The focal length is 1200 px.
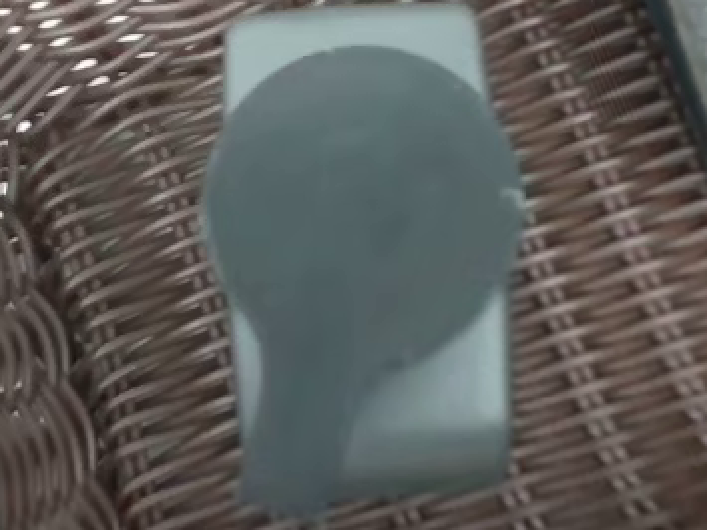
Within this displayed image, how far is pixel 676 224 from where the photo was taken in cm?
26.0

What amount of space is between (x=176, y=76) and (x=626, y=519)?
13.4 cm

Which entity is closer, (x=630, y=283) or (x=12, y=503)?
(x=12, y=503)

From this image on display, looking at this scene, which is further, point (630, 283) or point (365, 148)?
point (630, 283)

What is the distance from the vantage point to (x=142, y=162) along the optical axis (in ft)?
0.87

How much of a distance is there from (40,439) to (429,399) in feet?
0.39

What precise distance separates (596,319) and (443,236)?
14.1 centimetres

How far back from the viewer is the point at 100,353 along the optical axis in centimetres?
26.0

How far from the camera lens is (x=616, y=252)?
0.26 m

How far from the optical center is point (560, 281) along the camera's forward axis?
0.846 feet

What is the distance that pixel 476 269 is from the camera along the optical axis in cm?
12.4

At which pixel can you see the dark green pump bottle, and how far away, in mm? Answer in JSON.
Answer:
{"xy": [365, 264], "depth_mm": 123}

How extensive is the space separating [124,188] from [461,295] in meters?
0.15

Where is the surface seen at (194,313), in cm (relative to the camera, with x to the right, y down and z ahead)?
(-3.4, 1.1, 26.1)

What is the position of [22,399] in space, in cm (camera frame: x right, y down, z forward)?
(-6.6, 2.7, 24.4)

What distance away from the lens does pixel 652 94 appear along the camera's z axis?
10.36 inches

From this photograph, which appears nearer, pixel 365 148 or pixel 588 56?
pixel 365 148

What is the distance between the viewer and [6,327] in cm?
24.9
